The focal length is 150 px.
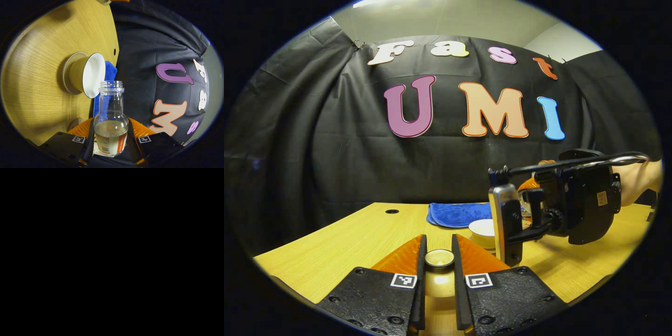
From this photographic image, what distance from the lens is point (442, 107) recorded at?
0.626 m

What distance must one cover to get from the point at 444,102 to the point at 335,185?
0.653 meters

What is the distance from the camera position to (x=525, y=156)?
0.642 m

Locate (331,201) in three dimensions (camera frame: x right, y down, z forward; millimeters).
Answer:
(-518, 167, 499)

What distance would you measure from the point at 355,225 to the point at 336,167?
1.182 ft

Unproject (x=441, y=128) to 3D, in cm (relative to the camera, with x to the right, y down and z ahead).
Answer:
(-2.8, -19.2, 62.6)

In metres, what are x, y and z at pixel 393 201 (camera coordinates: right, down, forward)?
(-0.256, 0.182, 0.656)

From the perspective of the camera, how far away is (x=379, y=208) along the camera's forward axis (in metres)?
0.532

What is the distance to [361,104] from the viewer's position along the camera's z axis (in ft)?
1.977

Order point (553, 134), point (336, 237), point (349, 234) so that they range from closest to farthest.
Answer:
point (336, 237)
point (349, 234)
point (553, 134)

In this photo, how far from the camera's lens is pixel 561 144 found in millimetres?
637

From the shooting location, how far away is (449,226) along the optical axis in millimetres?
367

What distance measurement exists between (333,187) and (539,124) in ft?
3.444

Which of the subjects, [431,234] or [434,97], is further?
[434,97]

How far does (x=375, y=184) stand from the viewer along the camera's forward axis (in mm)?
641

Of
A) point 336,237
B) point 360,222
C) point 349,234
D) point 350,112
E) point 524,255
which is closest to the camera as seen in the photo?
point 524,255

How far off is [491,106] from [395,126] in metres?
0.454

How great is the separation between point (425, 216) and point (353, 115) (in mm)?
630

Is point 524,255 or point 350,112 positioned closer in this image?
point 524,255

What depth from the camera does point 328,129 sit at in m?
0.495

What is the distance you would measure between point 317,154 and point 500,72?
1.045 metres

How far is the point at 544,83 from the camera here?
0.639m
